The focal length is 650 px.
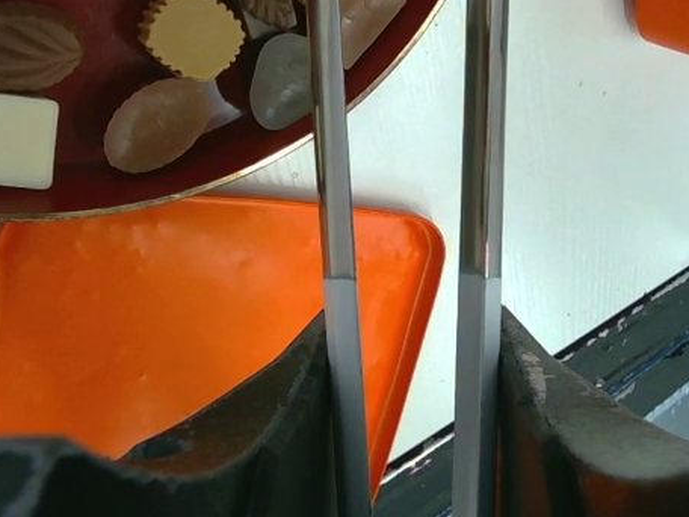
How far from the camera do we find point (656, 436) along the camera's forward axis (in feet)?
0.242

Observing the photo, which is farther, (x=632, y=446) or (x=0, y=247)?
(x=0, y=247)

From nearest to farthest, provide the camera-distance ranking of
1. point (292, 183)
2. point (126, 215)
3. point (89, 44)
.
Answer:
point (89, 44)
point (126, 215)
point (292, 183)

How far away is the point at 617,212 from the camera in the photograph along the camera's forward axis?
38.4 centimetres

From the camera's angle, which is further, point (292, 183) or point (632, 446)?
point (292, 183)

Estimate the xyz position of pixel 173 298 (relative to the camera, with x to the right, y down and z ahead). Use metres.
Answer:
(-0.065, 0.015, 0.261)

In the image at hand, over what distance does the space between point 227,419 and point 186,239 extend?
6.91 inches

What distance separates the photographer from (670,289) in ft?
1.474

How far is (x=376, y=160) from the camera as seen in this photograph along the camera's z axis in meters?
0.286

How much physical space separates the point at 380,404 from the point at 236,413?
26.4 cm

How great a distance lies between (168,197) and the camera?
0.221m

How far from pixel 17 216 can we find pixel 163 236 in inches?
2.18

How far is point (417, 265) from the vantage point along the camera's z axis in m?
0.318

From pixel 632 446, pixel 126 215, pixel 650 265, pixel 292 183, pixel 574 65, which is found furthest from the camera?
pixel 650 265

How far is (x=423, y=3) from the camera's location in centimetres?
23.9

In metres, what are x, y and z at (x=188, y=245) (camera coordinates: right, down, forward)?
(-0.058, -0.005, 0.255)

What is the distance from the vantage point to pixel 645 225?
40.5cm

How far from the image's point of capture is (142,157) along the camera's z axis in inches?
8.64

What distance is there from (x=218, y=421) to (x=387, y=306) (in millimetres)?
236

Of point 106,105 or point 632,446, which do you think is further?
point 106,105

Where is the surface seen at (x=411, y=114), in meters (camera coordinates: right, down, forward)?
(0.030, -0.064, 0.285)

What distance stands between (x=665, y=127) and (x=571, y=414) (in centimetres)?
35.3
